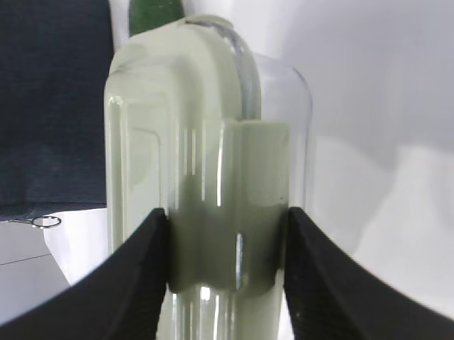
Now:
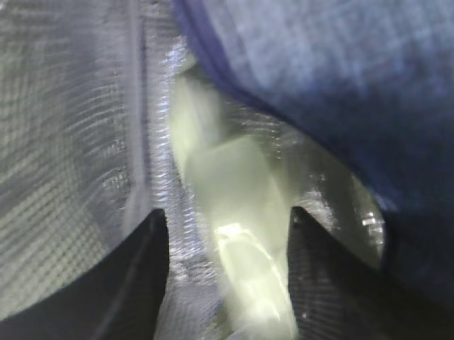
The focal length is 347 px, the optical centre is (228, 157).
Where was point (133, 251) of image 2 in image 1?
on the gripper
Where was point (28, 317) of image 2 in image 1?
on the gripper
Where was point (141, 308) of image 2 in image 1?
on the gripper
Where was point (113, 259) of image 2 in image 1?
on the gripper
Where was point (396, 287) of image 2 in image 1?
on the gripper
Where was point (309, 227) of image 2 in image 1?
on the gripper
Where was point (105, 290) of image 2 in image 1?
on the gripper
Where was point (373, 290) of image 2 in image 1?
on the gripper
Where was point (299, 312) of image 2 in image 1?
on the gripper
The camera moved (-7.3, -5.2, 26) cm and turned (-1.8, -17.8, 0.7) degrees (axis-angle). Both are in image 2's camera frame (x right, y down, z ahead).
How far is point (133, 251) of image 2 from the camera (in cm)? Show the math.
In image 1: it moves with the camera, so can't triangulate
Estimated depth ≈ 8.8 cm
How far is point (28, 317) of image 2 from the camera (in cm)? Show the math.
In image 1: it moves with the camera, so can't triangulate
Estimated depth ≈ 6.2 cm
